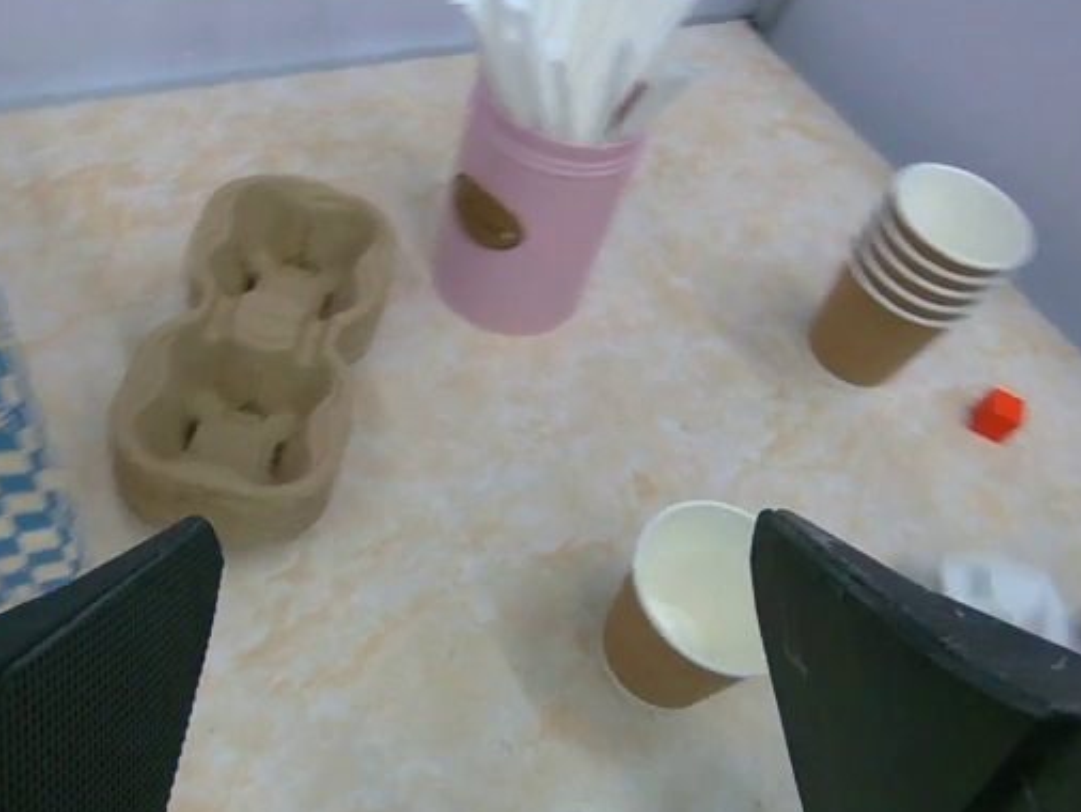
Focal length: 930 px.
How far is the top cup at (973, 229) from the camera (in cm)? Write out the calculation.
Physical span ~ 9.1 cm
Edges: (891, 188), (1030, 258)
Apparent span = sqrt((1030 - 891)**2 + (258 - 188)**2) = 156 px
Distance = focal length * physical span / apparent span = 930 * 9.1 / 156 = 54.2 cm
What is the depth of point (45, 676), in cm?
9.0
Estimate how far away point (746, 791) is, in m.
0.467
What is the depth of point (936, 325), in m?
0.575
